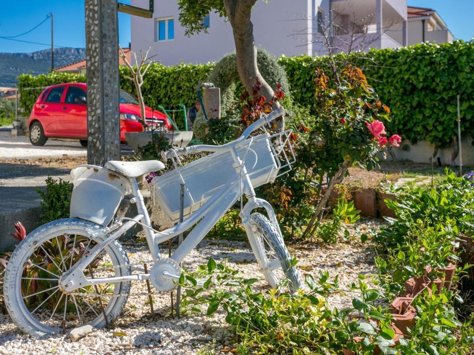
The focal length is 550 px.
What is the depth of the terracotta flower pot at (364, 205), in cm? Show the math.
Edges: (365, 188), (365, 217)
Physical size ≈ 31.9 cm
Size in pixels = 217 - 188 = 29 px
Depth = focal length * physical size / size in pixels = 550 * 31.9 / 29 = 605.0 cm
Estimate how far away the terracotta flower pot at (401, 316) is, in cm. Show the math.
Edges: (397, 297), (407, 336)
Physical size ≈ 17.6 cm
Size in pixels = sqrt((407 - 397)^2 + (336 - 297)^2) = 40 px
Depth = focal length * physical size / size in pixels = 550 * 17.6 / 40 = 242.0 cm
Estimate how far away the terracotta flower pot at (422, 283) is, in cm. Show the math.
Edges: (404, 286), (443, 284)
Physical size ≈ 19.8 cm
Size in pixels = sqrt((443 - 404)^2 + (286 - 284)^2) = 39 px
Depth = focal length * physical size / size in pixels = 550 * 19.8 / 39 = 279.2 cm
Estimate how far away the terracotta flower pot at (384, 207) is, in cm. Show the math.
Edges: (381, 192), (381, 217)
Physical size ≈ 27.6 cm
Size in pixels = 217 - 192 = 25 px
Depth = focal length * physical size / size in pixels = 550 * 27.6 / 25 = 607.2 cm
